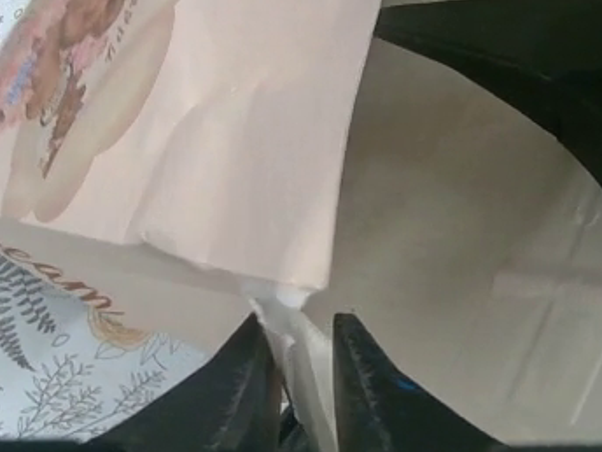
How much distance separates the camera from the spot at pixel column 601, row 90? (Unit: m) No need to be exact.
about 0.15 m
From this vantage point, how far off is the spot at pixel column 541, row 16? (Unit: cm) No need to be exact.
about 19 cm
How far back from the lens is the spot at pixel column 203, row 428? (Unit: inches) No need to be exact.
about 3 in
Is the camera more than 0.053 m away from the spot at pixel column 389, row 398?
yes
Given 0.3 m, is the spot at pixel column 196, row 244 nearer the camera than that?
yes
